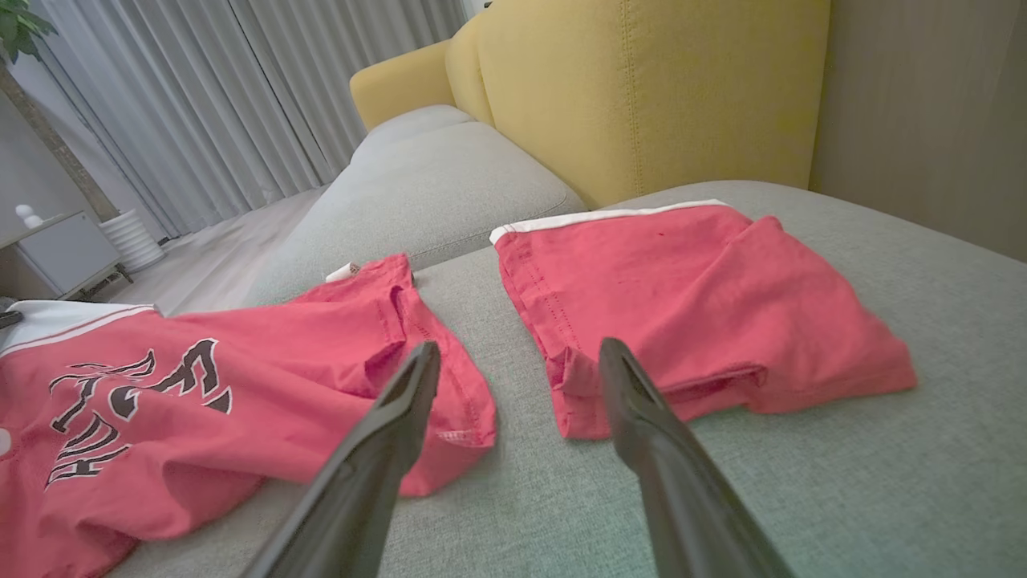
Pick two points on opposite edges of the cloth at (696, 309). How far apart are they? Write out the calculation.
Physical size ≈ 14.7 cm
Edge pixels: (532, 333), (851, 288)
Size in pixels = √((851 − 532)² + (333 − 288)²) = 322 px
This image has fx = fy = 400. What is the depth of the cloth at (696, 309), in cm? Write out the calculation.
Depth = focal length × physical size ÷ size in pixels = 400 × 14.7 ÷ 322 = 18.3 cm
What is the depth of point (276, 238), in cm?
225.4
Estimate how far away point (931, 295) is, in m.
0.20
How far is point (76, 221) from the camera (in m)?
2.10
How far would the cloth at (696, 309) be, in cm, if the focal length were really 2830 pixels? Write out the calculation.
Depth = focal length × physical size ÷ size in pixels = 2830 × 14.7 ÷ 322 = 129.2 cm
